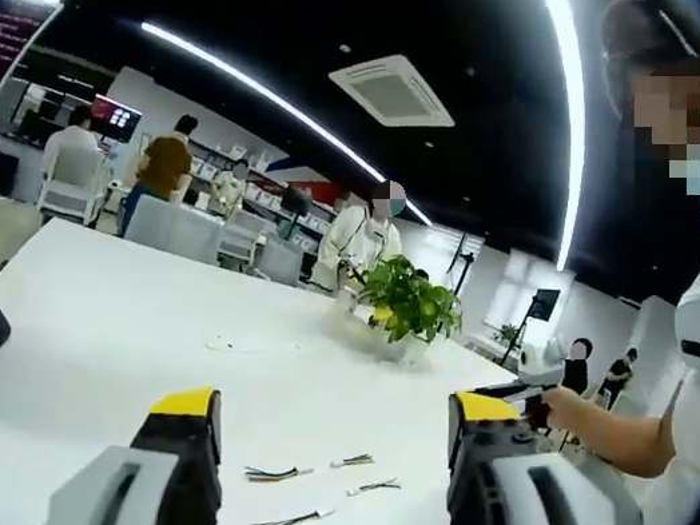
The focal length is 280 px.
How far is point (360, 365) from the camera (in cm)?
73.2
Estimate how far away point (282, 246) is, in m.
3.248
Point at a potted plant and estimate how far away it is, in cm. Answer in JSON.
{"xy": [413, 309], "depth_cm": 85.6}
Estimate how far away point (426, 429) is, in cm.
49.6
